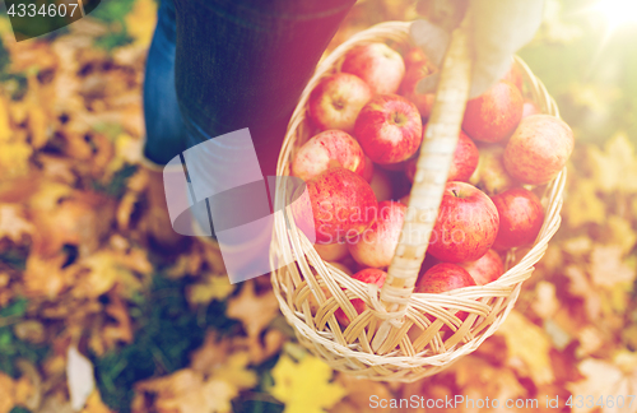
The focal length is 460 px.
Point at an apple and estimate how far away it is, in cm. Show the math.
Location: (335, 207)
Edge pixels: (294, 221), (372, 191)
Size in the image = sqrt((372 - 294)**2 + (221 - 191)**2) = 84 px
Physical size ~ 8.0 cm
Distance = focal length * physical size / size in the image = 460 * 8.0 / 84 = 43.8 cm
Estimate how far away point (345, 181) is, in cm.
44.9
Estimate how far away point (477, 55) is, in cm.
32.7
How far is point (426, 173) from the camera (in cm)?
32.8
